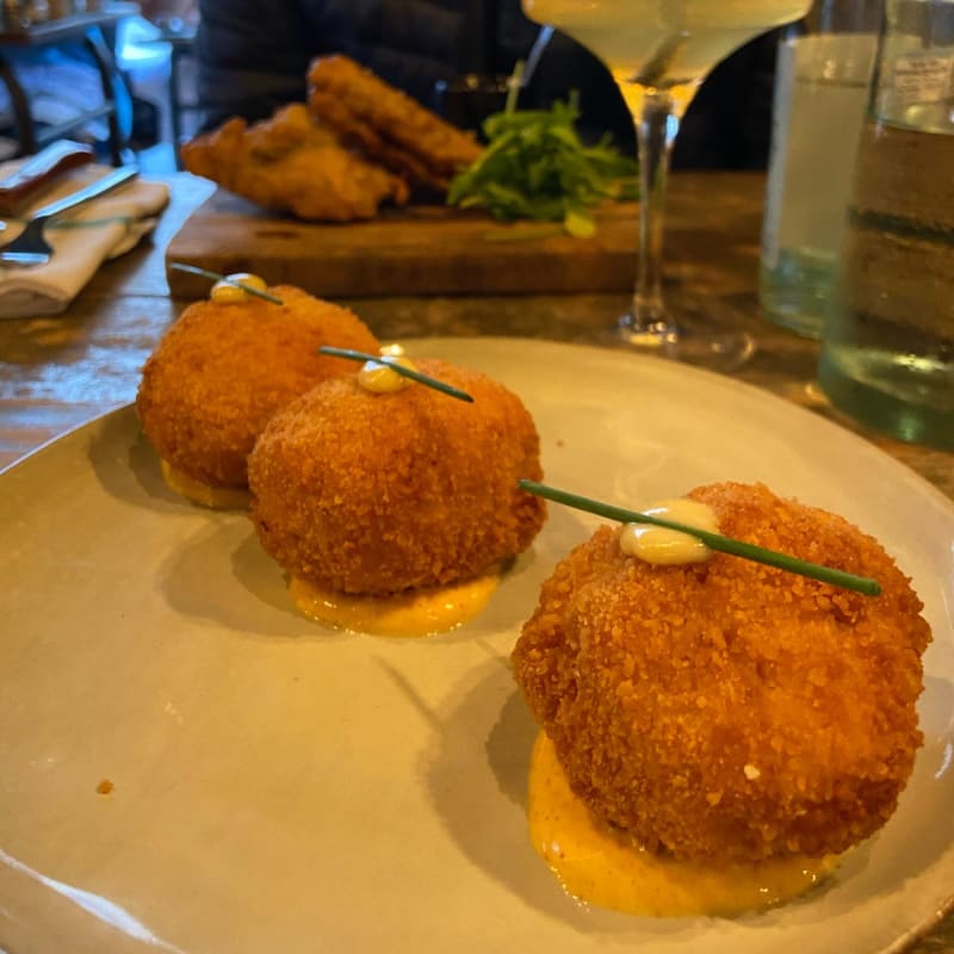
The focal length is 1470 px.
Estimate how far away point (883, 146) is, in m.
0.304
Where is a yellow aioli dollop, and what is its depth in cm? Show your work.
Location: (639, 868)
Edge pixels: (530, 823), (804, 892)
Size in the image = √((804 - 530)² + (892 - 823)²) = 283 px
Physical size ≈ 4.0 cm
Distance = focal length · physical size / size in the image = 1470 · 4.0 / 283 = 20.8 cm
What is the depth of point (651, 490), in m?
0.310
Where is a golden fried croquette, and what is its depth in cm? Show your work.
Location: (731, 687)
Edge pixels: (513, 662), (914, 705)
Size in the image = √((914 - 513)² + (705 - 662)²) = 403 px
Physical size ≈ 5.7 cm
Distance = focal length · physical size / size in the image = 1470 · 5.7 / 403 = 20.8 cm
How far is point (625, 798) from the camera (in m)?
0.209
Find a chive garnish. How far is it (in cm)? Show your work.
Location: (708, 540)
Edge pixels: (519, 483), (880, 590)
Size in the image = √((880 - 519)² + (590 - 483)²) = 377 px
Physical size ≈ 5.2 cm
Distance = focal length · physical size / size in the image = 1470 · 5.2 / 377 = 20.3 cm
